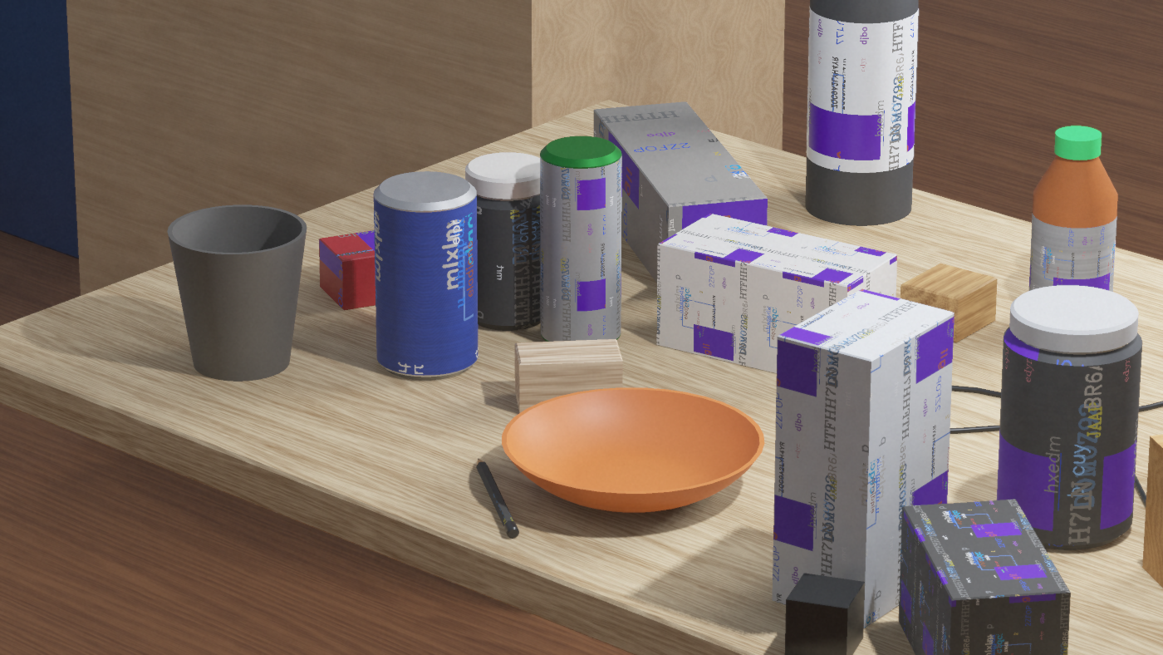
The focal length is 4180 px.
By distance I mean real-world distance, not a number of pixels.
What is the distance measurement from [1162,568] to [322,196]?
150.4cm

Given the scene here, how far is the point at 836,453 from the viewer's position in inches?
91.82

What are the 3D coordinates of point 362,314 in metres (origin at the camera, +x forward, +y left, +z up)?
(2.798, 0.147, 0.009)

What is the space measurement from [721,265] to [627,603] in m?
0.37

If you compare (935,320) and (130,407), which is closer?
(935,320)

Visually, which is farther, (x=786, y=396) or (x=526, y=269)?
(x=526, y=269)

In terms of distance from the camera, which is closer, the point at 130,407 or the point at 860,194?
the point at 130,407

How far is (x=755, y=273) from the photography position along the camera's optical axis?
2.69 meters

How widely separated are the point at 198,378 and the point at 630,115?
0.43 metres

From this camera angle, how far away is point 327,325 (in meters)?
2.78

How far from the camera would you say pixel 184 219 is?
270.5 centimetres

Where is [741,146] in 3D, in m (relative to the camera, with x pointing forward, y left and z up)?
(3.106, -0.119, 0.134)

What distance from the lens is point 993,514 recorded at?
7.644ft

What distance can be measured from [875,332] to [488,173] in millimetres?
476

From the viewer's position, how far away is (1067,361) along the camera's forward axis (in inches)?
94.79

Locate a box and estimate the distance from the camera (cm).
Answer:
(978, 583), 224.9 cm

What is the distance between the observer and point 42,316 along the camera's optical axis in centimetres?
279.5

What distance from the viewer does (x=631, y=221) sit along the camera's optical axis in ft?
9.52

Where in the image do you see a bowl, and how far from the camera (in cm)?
(632, 447), 258.2 cm
